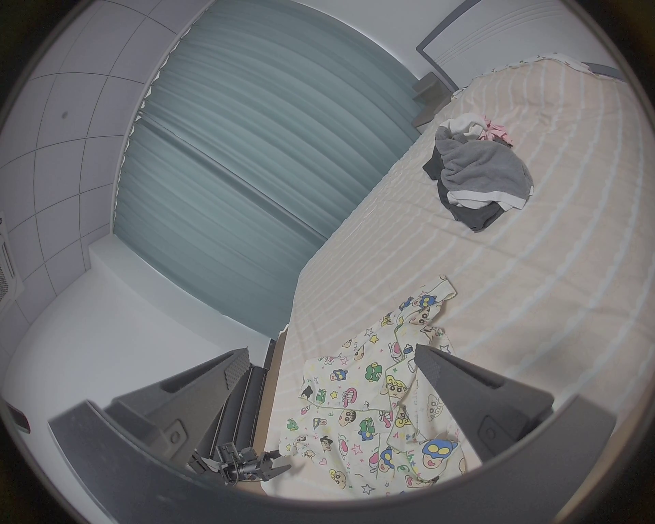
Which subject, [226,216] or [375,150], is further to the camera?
[226,216]

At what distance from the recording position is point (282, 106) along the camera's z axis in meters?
1.09

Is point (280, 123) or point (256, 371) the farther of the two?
point (256, 371)

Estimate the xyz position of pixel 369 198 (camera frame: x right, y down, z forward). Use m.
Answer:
(0.284, -0.430, 1.134)

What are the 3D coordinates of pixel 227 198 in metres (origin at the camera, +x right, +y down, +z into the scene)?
(-0.914, -0.582, 1.425)

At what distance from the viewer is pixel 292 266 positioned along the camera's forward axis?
1.79m

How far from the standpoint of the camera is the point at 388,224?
28.54 inches

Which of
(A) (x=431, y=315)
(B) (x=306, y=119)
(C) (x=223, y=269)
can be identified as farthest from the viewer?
(C) (x=223, y=269)

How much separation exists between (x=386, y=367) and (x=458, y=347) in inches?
6.57

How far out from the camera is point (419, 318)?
0.32m

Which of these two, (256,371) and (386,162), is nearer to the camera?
(386,162)

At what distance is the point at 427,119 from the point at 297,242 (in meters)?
1.54

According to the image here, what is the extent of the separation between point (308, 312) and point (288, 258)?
93.7 cm

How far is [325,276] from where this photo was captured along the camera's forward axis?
1003 mm

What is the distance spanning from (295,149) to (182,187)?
1169 millimetres

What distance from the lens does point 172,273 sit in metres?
1.80

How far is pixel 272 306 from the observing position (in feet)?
6.81

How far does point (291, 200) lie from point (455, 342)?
1490mm

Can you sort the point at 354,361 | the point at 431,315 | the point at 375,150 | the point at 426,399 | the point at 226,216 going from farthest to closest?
the point at 226,216 → the point at 375,150 → the point at 354,361 → the point at 431,315 → the point at 426,399

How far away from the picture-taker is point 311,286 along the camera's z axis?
1092 mm

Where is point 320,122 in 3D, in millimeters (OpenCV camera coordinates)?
(-53, -1101, 1169)

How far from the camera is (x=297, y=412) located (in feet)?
1.58

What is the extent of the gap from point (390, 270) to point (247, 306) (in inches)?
79.11
